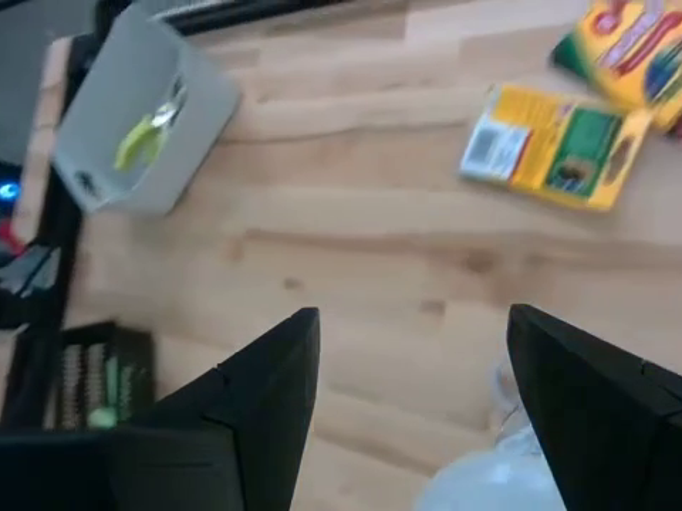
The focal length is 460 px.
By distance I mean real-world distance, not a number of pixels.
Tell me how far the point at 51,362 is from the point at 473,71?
2.022 feet

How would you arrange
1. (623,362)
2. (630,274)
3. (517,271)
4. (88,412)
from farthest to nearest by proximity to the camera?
1. (88,412)
2. (517,271)
3. (630,274)
4. (623,362)

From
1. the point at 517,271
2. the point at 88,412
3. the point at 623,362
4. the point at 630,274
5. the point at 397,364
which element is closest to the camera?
the point at 623,362

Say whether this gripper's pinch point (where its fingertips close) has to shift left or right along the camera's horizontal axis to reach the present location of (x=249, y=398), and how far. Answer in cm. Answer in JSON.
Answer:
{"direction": "left", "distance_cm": 3.2}

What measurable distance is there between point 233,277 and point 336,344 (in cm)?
14.1

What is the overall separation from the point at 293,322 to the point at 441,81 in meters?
0.338

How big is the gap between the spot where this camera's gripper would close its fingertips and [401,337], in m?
0.269

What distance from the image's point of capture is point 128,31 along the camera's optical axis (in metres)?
0.510

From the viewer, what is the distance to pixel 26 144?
8.814ft

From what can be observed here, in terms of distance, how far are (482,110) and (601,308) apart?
0.174 metres

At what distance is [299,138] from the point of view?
1.503 ft

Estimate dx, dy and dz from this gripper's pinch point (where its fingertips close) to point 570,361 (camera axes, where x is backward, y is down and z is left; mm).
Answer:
(31, 0, -20)

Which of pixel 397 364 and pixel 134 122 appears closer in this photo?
pixel 397 364

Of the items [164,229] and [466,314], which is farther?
[164,229]

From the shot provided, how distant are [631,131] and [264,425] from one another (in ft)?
1.028

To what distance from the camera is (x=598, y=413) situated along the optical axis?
6.9 cm

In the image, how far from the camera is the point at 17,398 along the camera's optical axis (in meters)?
0.627

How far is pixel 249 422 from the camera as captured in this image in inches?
2.55

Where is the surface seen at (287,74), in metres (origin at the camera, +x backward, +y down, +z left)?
(-0.477, -0.184, 0.053)

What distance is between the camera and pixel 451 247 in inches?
14.08

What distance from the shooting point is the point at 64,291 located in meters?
0.637

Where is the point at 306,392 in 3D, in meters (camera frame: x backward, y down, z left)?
(-0.093, 0.027, 0.007)

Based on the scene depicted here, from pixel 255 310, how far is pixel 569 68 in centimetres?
34.1

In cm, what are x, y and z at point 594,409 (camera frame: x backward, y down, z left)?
(-7.0, 2.5, -4.0)

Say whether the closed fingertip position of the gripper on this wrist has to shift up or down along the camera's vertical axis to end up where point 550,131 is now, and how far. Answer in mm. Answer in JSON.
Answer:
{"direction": "up", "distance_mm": 106}

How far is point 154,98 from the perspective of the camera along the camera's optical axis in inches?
22.30
